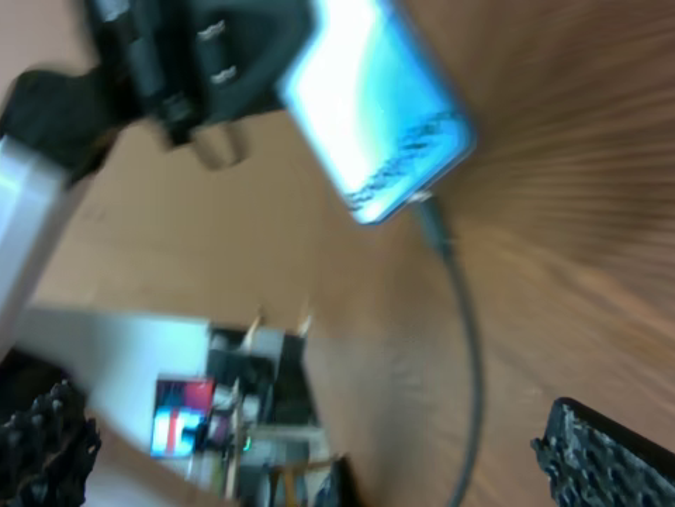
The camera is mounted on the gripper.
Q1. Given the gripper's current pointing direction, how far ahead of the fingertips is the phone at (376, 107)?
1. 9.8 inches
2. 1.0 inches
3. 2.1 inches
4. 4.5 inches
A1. 4. 4.5 inches

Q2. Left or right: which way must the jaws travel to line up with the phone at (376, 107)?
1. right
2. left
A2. 1. right

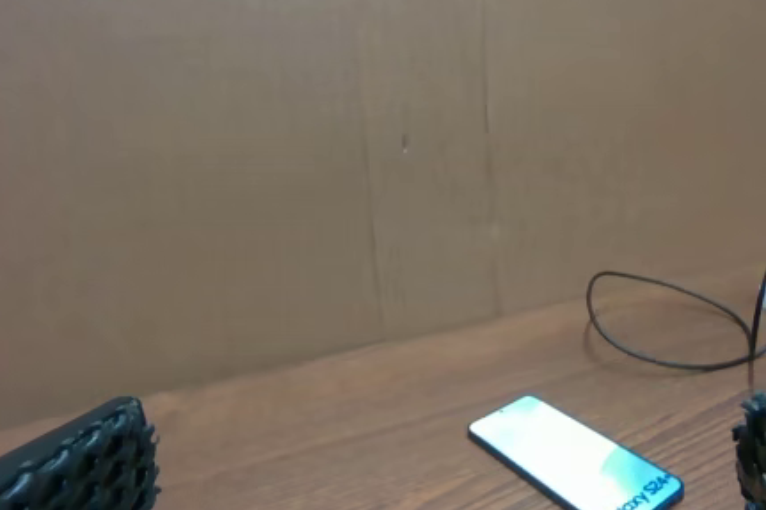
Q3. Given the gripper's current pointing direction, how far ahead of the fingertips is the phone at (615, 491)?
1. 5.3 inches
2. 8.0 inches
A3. 2. 8.0 inches

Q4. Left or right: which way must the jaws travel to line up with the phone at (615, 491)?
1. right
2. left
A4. 1. right

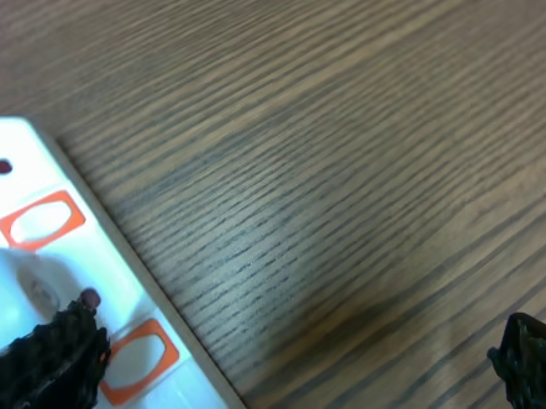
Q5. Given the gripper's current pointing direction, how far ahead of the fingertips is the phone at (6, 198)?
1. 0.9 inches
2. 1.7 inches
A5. 2. 1.7 inches

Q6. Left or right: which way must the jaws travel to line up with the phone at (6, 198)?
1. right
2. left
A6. 2. left

